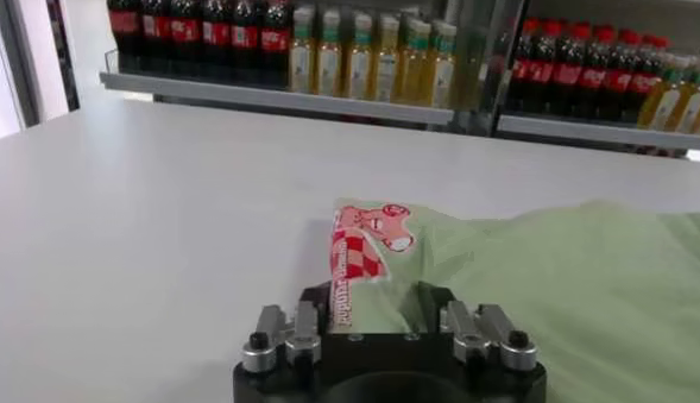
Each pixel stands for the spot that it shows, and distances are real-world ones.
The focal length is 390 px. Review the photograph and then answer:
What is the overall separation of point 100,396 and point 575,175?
0.51 meters

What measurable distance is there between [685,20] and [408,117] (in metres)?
1.07

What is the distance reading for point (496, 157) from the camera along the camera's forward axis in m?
0.50

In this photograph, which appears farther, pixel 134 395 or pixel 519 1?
pixel 519 1

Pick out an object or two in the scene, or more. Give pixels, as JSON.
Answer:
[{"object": "green shirt", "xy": [542, 288]}, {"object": "graphic", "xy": [370, 230]}]

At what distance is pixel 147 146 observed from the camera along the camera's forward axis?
0.40 metres

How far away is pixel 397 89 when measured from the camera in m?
1.03

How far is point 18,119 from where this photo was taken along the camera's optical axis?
5.656 ft

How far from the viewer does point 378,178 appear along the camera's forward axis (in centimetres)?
40.5

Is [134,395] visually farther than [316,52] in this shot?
No

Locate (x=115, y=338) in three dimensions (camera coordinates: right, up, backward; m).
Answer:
(-0.118, -0.069, -0.196)

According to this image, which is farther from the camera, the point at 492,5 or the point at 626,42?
the point at 626,42

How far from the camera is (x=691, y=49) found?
3.796 ft

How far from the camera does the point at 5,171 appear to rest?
0.32 metres

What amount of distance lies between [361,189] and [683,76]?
1.17 metres

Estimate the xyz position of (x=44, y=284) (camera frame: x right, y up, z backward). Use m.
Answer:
(-0.173, -0.047, -0.221)

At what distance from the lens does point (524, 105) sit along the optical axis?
1052 mm

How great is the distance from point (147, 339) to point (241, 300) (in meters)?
0.05
